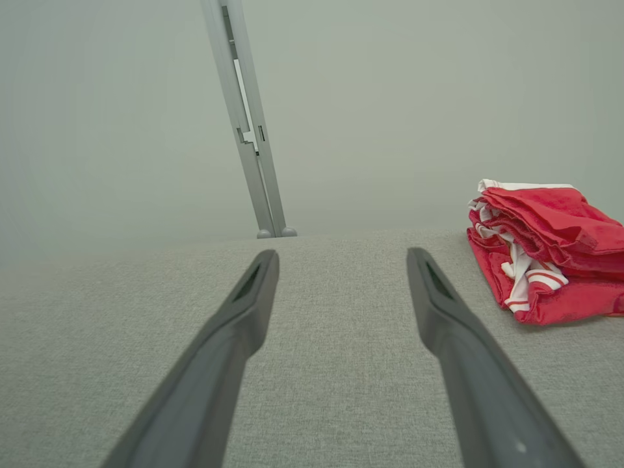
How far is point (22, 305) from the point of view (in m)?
0.423

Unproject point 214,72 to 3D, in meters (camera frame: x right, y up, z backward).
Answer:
(-0.211, 0.350, -0.705)

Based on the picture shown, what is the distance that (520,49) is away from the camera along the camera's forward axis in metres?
0.612

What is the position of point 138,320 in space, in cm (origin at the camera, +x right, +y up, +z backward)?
(-18.4, -9.2, -35.1)

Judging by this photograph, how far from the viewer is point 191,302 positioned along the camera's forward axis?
364 mm

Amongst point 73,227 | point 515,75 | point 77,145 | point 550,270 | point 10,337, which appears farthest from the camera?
point 73,227

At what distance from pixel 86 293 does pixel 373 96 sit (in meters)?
0.621

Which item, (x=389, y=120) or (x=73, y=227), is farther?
(x=73, y=227)

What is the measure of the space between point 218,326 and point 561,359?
270 mm

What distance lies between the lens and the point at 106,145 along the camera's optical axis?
0.802 meters

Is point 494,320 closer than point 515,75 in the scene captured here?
Yes

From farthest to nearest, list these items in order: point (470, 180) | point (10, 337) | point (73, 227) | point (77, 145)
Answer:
point (73, 227) → point (77, 145) → point (470, 180) → point (10, 337)

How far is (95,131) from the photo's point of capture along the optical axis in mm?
789

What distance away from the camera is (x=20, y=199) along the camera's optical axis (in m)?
0.891

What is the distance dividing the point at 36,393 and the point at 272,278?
1.039 ft

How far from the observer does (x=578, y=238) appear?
9.58 inches

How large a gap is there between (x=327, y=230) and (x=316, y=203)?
3.06 inches

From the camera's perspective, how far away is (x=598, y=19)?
57.2 cm

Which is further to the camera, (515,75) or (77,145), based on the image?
(77,145)

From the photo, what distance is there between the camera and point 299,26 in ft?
2.117

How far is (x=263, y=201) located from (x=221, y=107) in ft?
0.778

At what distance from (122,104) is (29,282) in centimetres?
45.6

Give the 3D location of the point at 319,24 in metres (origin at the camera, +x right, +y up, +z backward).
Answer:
(0.015, 0.421, -0.640)
